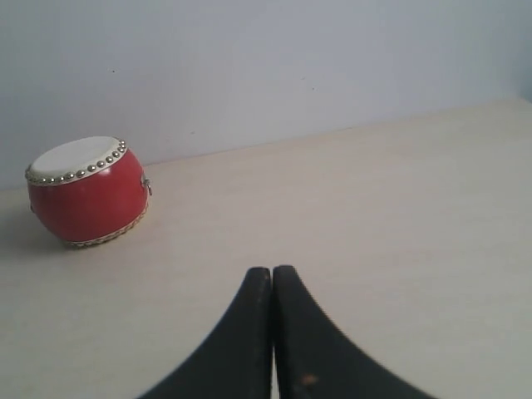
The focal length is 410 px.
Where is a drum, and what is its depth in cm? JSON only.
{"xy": [89, 189], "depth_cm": 47.7}
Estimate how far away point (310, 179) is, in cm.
56.5
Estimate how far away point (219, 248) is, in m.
0.469
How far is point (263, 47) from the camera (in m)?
0.622
